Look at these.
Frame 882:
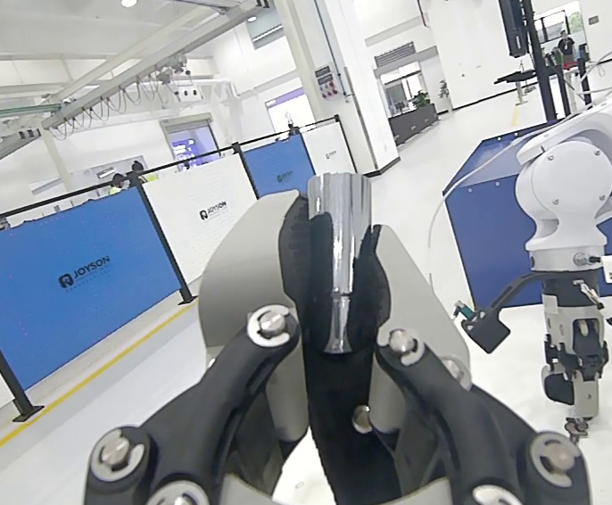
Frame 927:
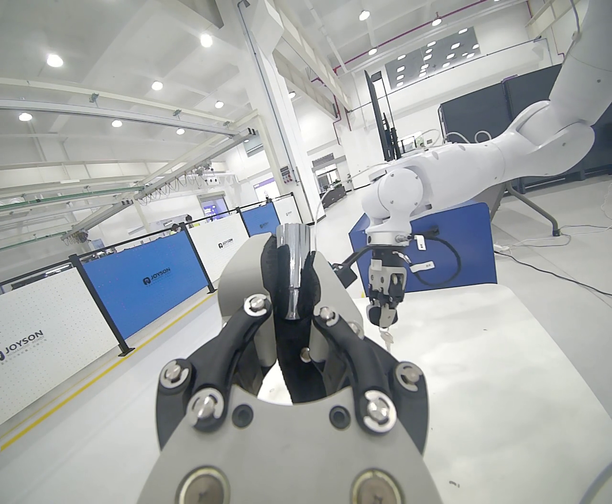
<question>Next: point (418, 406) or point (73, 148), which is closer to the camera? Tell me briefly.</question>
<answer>That's point (418, 406).</answer>
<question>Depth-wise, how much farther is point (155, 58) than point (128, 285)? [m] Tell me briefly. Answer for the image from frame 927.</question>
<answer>1.42 m more distance.</answer>
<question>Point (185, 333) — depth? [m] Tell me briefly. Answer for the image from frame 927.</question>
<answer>2.48 m, roughly.</answer>
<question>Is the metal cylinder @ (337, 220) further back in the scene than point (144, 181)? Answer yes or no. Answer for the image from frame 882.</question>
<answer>No.</answer>
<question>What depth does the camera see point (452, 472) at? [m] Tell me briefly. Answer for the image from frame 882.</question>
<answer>The camera is 0.07 m from point (452, 472).</answer>
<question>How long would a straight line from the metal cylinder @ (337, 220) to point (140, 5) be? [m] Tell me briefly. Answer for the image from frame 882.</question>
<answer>About 6.93 m apart.</answer>
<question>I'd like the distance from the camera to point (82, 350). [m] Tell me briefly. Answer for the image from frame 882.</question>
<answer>Its depth is about 3.05 m.</answer>
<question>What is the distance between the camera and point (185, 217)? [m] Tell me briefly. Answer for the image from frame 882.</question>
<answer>Approximately 3.96 m.</answer>
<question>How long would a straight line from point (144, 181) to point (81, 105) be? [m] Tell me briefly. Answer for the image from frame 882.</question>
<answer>That's roughly 3.49 m.</answer>
